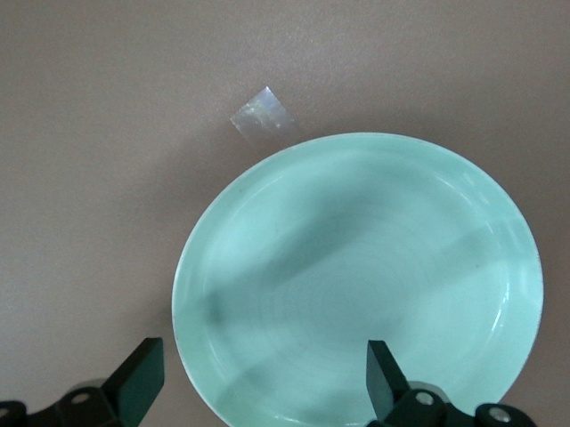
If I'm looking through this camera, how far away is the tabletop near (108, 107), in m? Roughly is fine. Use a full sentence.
The range from the camera to the tabletop near (108, 107) is 0.16 m.
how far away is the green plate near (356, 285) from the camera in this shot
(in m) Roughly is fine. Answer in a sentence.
The distance between the camera and the green plate near (356, 285) comes out to 0.18 m.
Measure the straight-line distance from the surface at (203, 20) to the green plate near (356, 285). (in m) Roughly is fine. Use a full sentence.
The direct distance between the surface at (203, 20) and the green plate near (356, 285) works out to 0.15 m.
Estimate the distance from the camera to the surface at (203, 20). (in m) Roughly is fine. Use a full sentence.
From the viewpoint of this photo, the surface at (203, 20) is 0.15 m away.
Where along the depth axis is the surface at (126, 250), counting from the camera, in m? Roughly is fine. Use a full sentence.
The estimated depth of the surface at (126, 250) from the camera is 0.18 m.
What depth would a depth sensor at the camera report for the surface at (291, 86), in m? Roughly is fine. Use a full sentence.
In camera coordinates, the surface at (291, 86) has a depth of 0.16 m.
